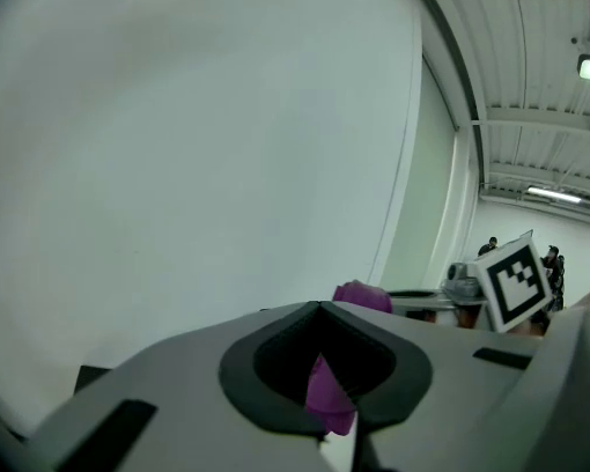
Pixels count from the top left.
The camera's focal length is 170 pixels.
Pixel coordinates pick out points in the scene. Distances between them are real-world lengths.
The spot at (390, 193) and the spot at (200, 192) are 55 centimeters apart.
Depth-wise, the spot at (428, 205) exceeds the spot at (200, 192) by 101 centimeters.
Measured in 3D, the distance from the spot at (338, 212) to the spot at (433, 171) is 143 centimeters.
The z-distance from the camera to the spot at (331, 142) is 36 centimeters.
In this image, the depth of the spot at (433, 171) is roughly 119 centimeters.
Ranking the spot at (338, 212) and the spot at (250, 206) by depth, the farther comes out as the spot at (338, 212).
